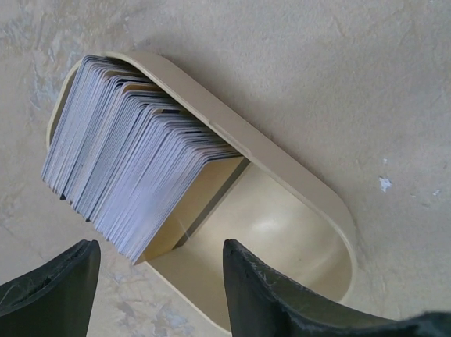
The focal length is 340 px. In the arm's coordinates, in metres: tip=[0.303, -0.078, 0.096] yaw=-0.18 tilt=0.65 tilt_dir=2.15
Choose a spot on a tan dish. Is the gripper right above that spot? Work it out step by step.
Tan dish: pixel (256, 200)
Spot straight below the gripper: (207, 203)
Gap right in the image: about 0.021 m
Gap up in the image: about -0.005 m
Image right, in the arm's axes = (cos(yaw), sin(yaw)) = (cos(-0.18), sin(-0.18)) = (0.984, -0.179)
Image up, in the arm's axes = (-sin(yaw), cos(yaw)) = (0.179, 0.984)
Move = gap right * image right + gap up * image up = 0.021 * (0.984, -0.179) + (-0.005) * (0.179, 0.984) = (0.020, -0.009) m
Target = tip + move = (0.303, -0.078) + (0.020, -0.009) = (0.323, -0.087) m
Distance to move = sqrt(0.020^2 + (-0.009)^2) = 0.022 m
Lined up (within 0.02 m)? 0.022 >= 0.02, so no
